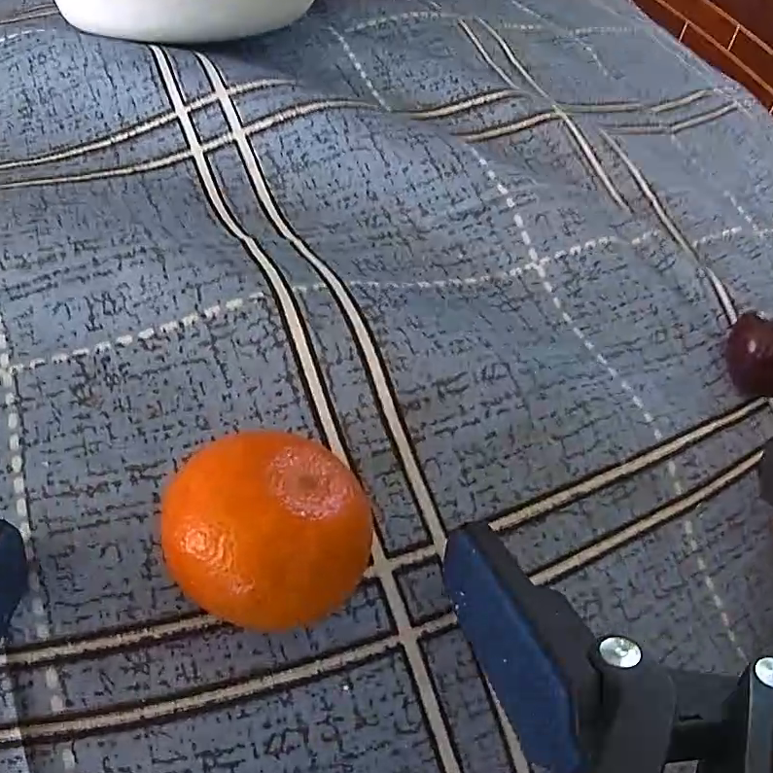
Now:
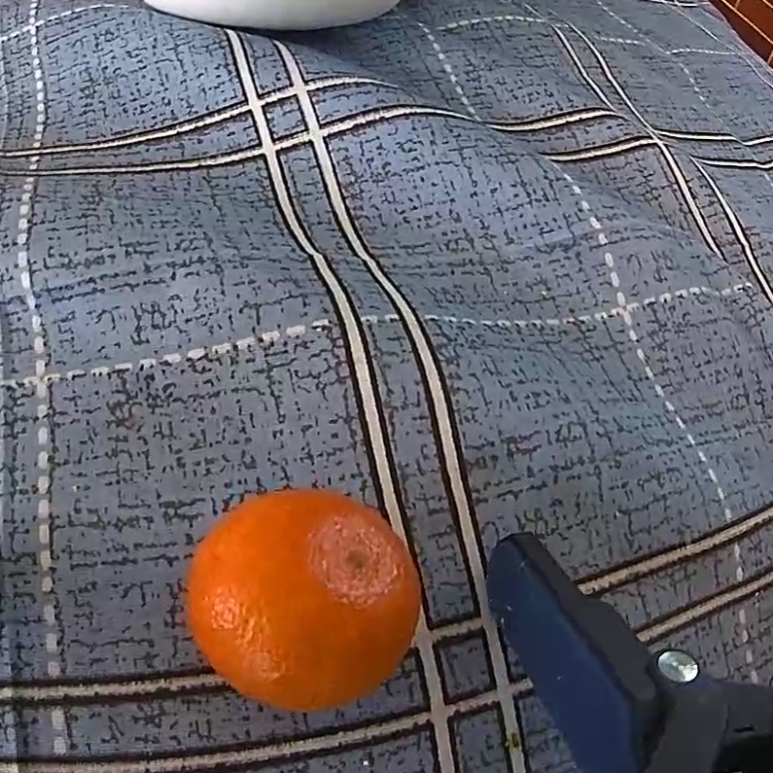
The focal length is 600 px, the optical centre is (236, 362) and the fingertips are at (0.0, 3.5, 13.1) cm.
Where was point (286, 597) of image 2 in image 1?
[247, 512]
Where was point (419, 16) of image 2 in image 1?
[328, 20]
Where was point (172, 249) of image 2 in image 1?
[117, 243]
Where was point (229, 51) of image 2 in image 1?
[155, 64]
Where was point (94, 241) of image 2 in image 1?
[45, 242]
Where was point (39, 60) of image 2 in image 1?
out of view
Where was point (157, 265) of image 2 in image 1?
[104, 258]
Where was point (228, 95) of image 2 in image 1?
[155, 105]
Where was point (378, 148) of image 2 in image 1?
[297, 141]
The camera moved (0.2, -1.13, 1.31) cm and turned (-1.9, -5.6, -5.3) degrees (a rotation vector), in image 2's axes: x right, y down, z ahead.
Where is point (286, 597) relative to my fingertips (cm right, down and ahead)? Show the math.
Same point in image 1: (247, 512)
Lens distortion: too large to triangulate
Depth by eye ≈ 7.8 cm
Right of the camera ≈ 0.7 cm
Down from the camera ≈ 3.3 cm
From the fingertips = (right, down, depth) − fingertips = (0.7, 3.3, 7.8) − (0.0, 3.5, 13.1) = (0.7, -0.2, -5.3) cm
Would the fingertips close on that exact spot? maybe
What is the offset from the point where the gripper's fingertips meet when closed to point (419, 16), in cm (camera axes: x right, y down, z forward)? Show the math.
Same point in image 1: (328, 20)
Lens distortion: too large to triangulate
Depth by eye ≈ 21.5 cm
Right of the camera ≈ 7.8 cm
Down from the camera ≈ -14.7 cm
From the fingertips = (right, down, depth) − fingertips = (7.8, -14.7, 21.5) − (0.0, 3.5, 13.1) = (7.8, -18.2, 8.4) cm
Would the fingertips close on that exact spot? no
